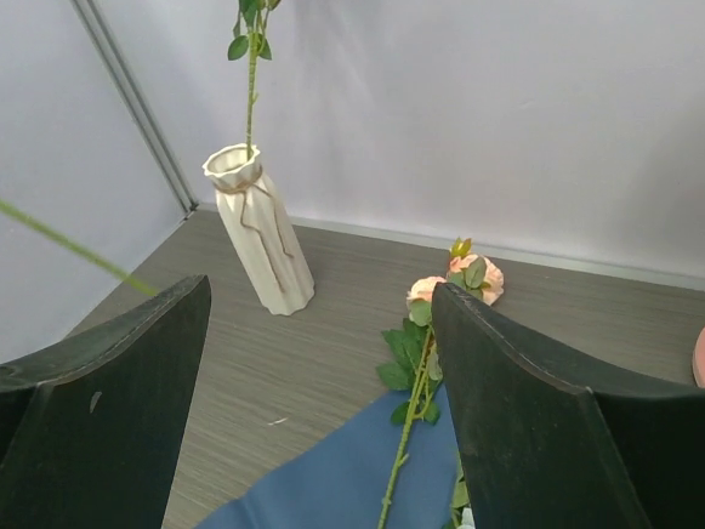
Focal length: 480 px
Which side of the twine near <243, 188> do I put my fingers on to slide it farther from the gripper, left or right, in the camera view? Right
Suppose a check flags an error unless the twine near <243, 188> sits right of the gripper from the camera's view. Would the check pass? No
